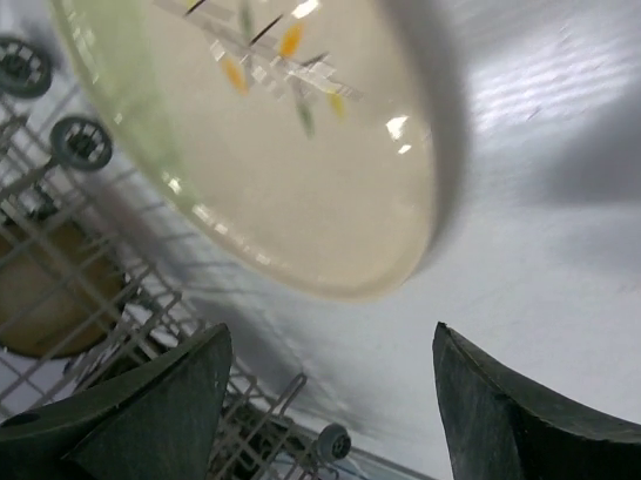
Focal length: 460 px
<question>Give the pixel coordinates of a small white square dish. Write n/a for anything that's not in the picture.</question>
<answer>n/a</answer>
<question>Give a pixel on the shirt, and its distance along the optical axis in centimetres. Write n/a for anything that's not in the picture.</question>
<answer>n/a</answer>
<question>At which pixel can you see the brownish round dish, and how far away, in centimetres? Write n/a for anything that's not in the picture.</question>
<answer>(38, 288), 37 centimeters</answer>
